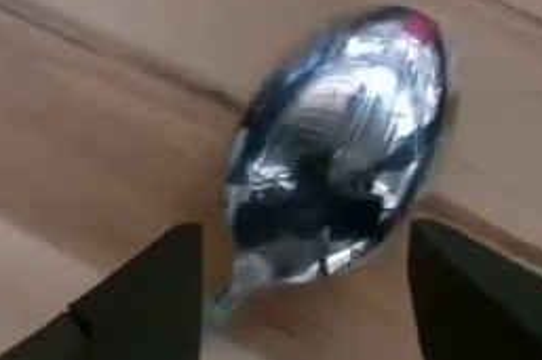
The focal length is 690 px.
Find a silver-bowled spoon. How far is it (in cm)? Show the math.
Position in the image: (338, 144)
Edges: (265, 287), (405, 6)
Apparent span = √((405 − 265)² + (287 − 6)²) = 314 px
Actual span ≈ 5.9 cm
Depth = focal length × actual span / apparent span = 690 × 5.9 / 314 = 13.0 cm
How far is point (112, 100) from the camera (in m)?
0.14
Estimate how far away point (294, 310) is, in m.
0.14
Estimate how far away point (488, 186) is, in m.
0.13
